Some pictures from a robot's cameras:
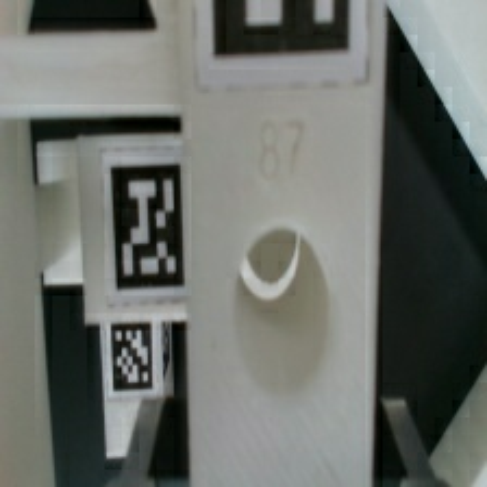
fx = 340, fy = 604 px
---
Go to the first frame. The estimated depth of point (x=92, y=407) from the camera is eight inches.
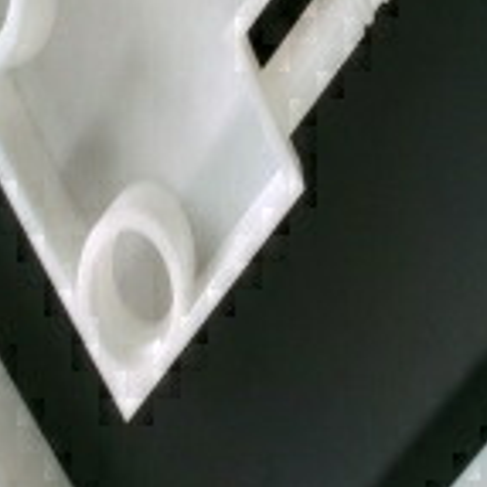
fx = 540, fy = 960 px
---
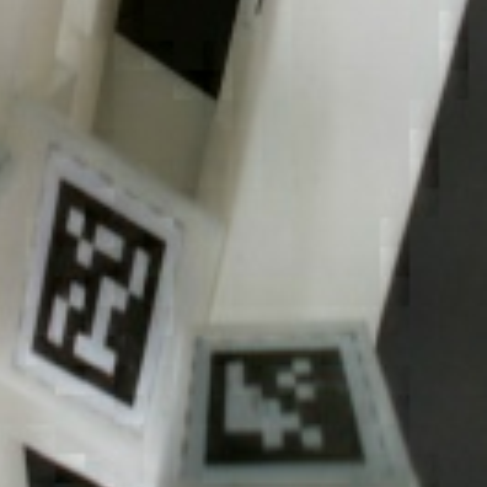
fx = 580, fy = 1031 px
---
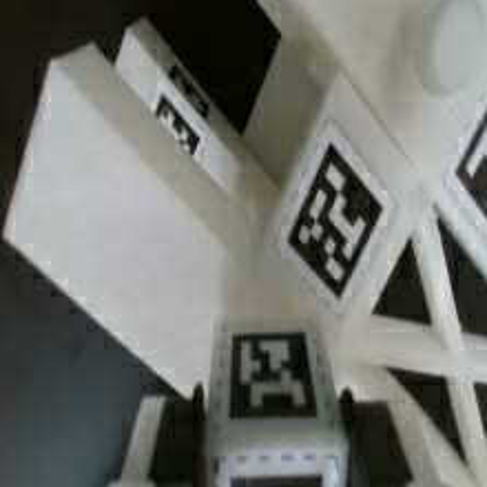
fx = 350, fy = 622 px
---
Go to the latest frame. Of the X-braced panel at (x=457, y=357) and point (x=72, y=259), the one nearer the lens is point (x=72, y=259).
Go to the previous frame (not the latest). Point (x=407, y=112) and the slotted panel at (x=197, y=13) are four inches apart.
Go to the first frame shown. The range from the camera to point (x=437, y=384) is eight inches.
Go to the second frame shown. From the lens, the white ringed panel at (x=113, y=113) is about seven inches away.
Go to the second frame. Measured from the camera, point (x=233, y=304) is eight inches away.
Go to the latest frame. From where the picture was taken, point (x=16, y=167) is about eight inches away.
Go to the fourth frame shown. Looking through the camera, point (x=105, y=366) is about nine inches away.
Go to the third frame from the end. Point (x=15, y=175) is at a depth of seven inches.
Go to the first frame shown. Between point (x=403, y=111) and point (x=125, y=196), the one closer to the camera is point (x=125, y=196).
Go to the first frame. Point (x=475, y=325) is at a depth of seven inches.
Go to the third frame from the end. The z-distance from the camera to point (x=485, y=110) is seven inches.
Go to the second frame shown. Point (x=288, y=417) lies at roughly eight inches from the camera.
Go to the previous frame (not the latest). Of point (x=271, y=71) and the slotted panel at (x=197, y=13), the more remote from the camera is the slotted panel at (x=197, y=13).
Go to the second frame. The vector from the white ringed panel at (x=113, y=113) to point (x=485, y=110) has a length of five inches.
